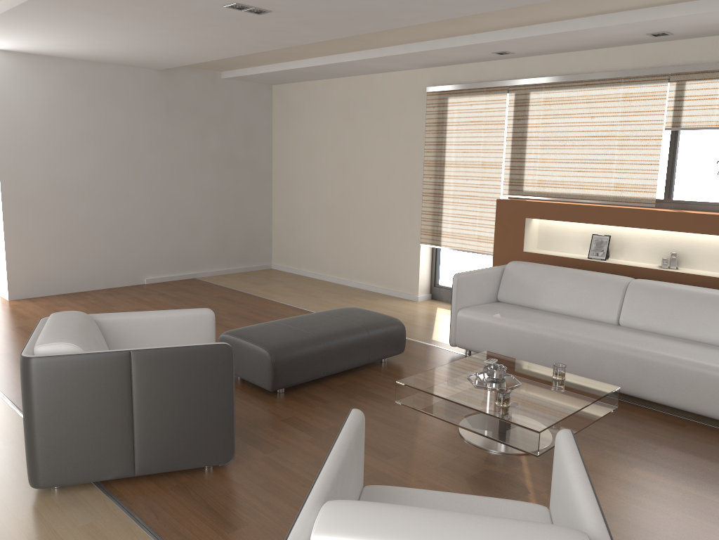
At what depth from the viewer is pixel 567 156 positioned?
5.53 m

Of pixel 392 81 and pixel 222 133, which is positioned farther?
pixel 222 133

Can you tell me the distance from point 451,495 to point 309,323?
2.49 m

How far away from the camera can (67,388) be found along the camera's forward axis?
8.93 ft

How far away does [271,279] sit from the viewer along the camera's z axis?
8.02 metres

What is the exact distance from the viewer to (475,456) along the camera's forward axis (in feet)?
10.8

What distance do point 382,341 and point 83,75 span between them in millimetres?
4590

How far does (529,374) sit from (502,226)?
2.53 metres

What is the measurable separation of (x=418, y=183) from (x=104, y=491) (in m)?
4.76

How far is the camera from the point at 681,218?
4841 mm

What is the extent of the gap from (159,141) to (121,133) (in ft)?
1.55

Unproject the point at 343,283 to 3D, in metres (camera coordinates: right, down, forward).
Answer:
(-0.20, 0.17, 7.79)

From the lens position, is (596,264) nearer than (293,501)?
No

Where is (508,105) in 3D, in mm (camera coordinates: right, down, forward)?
(1480, -1641, 6204)

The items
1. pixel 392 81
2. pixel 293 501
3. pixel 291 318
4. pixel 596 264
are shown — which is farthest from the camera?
pixel 392 81

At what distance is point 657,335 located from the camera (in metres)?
4.41

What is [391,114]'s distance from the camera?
698 cm

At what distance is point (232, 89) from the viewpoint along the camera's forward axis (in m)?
8.01

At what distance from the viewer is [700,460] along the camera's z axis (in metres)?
3.32

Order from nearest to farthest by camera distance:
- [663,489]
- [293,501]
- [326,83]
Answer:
[293,501] < [663,489] < [326,83]

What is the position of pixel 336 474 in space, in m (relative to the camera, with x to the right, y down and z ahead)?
(-0.06, 0.58, 1.76)

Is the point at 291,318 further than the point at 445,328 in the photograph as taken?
No

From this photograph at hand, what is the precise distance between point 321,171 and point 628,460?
216 inches
